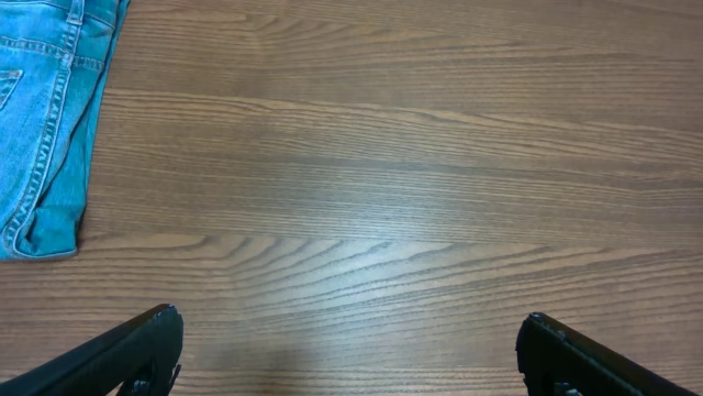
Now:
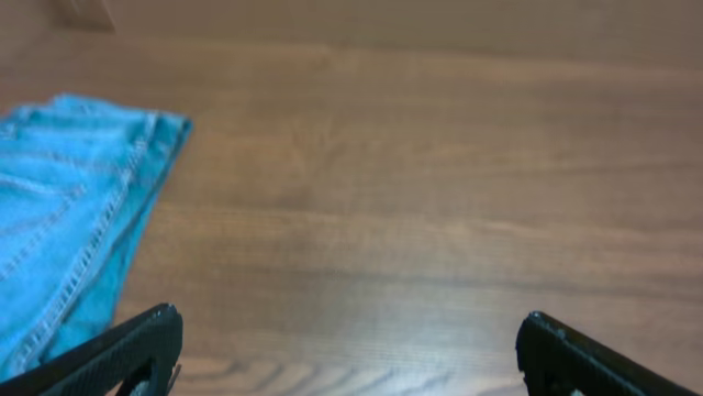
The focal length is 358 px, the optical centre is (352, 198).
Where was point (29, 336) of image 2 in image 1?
[10, 219]
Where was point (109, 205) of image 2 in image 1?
[55, 90]
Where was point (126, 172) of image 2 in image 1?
[65, 52]
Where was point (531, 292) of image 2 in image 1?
[465, 174]
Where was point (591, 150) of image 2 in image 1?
[546, 37]
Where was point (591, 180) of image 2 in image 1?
[539, 70]
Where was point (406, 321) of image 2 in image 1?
[356, 200]
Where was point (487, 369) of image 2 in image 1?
[420, 236]
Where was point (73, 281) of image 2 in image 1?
[39, 169]
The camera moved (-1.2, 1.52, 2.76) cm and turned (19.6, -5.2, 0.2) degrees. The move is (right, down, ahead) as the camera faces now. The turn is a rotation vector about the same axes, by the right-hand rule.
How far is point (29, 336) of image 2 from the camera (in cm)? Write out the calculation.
Same point in image 1: (10, 219)
Lens distortion: small
With the camera's turn undone = (10, 219) rotated by (-19.6, 5.2, -0.2) degrees = (44, 344)
Shift in x = 44 - 29 = 15 px
Pixels from centre = 44 - 352 = -308 px
Depth = (focal length * move right - pixels from centre * move ahead) / shift = (358 * (-1.2) - (-308) * 2.76) / 15 = (-429.6 - (-850.08)) / 15 = 420.48 / 15 = 28.0 cm
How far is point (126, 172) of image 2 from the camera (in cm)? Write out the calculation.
Same point in image 1: (65, 52)
Lens distortion: small
With the camera's turn undone = (65, 52) rotated by (-19.6, 5.2, -0.2) degrees = (132, 187)
Shift in y = 187 - 172 = 15 px
Pixels from centre = 187 - 198 = -11 px
Depth = (focal length * move down - pixels from centre * move ahead) / shift = (358 * 1.52 - (-11) * 2.76) / 15 = (544.16 - (-30.36)) / 15 = 574.52 / 15 = 38.3 cm
